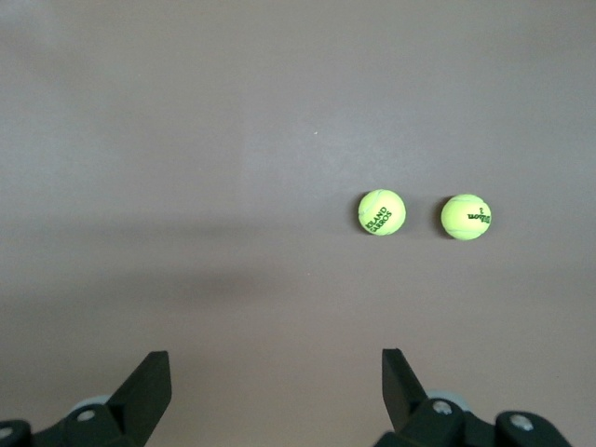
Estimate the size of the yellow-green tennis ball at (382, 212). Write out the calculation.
Real size: about 6.6 cm
Edges: (358, 212), (405, 212)
Apparent size = 405 - 358 = 47 px
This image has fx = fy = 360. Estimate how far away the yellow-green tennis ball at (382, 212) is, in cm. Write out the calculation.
Depth = focal length * real size / apparent size = 360 * 6.6 / 47 = 50.6 cm
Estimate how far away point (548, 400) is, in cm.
60.6
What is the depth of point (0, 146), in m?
0.53
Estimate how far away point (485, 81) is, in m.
0.55
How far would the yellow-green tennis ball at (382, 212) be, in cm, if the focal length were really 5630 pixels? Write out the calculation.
Depth = focal length * real size / apparent size = 5630 * 6.6 / 47 = 790.6 cm
